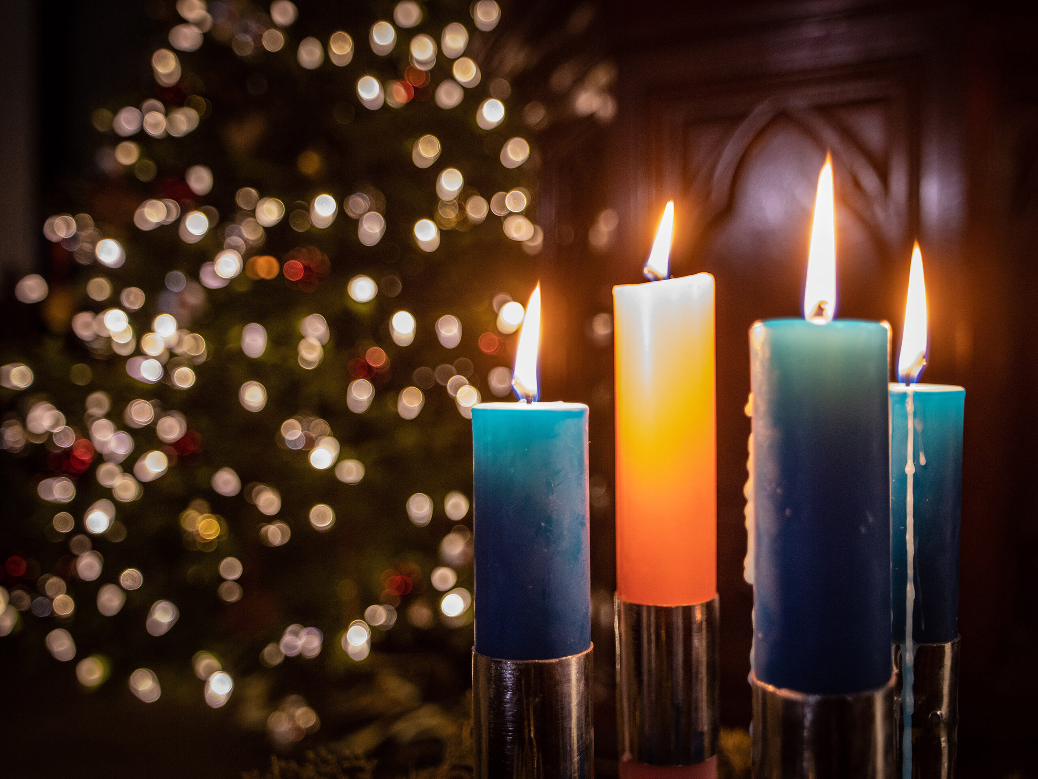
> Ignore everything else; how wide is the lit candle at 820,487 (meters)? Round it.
About 0.04 m.
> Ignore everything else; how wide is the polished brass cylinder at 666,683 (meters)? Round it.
About 0.04 m.
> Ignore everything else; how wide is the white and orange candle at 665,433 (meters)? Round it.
About 0.04 m.
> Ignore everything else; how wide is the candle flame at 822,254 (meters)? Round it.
About 0.01 m.
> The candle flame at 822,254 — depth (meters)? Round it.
About 0.31 m.
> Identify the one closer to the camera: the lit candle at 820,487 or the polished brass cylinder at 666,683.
The lit candle.
